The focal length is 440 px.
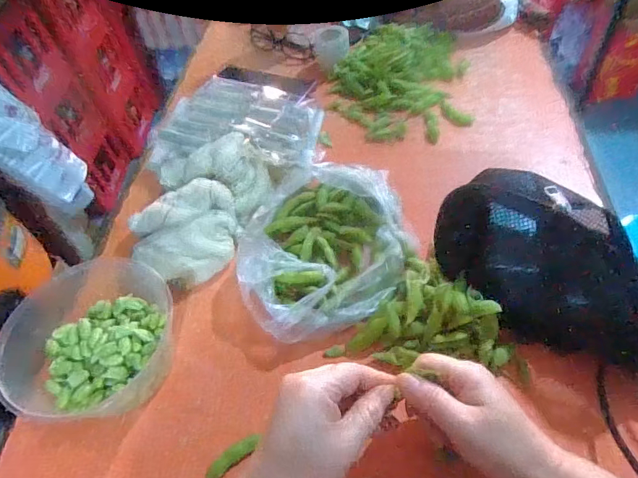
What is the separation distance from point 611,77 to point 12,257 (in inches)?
83.52

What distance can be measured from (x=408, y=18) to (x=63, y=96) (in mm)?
1177

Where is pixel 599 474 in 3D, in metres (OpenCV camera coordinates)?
(0.183, 0.153, 0.281)

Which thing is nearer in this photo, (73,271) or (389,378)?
(389,378)

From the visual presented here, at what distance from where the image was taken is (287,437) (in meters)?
0.286

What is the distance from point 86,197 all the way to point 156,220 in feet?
2.948

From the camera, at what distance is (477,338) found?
39.2 cm

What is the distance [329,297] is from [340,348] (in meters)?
0.049

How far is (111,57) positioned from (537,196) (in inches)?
66.06

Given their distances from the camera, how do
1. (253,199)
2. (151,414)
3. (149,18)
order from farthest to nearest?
(149,18) → (253,199) → (151,414)

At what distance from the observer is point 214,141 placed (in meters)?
0.535

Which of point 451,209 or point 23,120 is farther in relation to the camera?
point 23,120

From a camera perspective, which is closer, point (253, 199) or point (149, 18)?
point (253, 199)

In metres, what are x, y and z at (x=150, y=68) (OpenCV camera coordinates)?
(-0.689, -0.698, 1.844)

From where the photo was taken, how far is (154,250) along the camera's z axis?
0.471 meters

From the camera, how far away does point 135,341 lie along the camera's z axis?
40.3 cm

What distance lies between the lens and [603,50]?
5.410ft

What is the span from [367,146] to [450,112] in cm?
13.4

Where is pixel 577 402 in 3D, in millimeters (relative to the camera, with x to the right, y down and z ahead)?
(217, 138, 364)

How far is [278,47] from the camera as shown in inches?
29.24

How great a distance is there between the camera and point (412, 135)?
0.588 metres

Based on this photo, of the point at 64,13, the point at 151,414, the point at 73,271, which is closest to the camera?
the point at 151,414

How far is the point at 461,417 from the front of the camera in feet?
0.971
